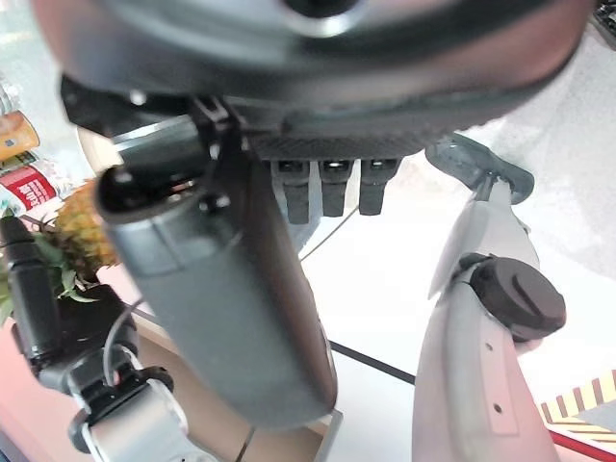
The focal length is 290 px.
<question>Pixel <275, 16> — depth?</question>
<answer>The camera is 0.038 m from pixel <275, 16>.</answer>
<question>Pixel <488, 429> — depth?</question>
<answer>The camera is 0.171 m from pixel <488, 429>.</answer>
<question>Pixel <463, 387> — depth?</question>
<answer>The camera is 0.193 m from pixel <463, 387>.</answer>
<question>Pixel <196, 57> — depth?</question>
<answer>The camera is 0.041 m from pixel <196, 57>.</answer>
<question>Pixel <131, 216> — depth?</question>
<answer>The camera is 0.044 m from pixel <131, 216>.</answer>
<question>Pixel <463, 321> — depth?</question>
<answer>The camera is 0.238 m from pixel <463, 321>.</answer>
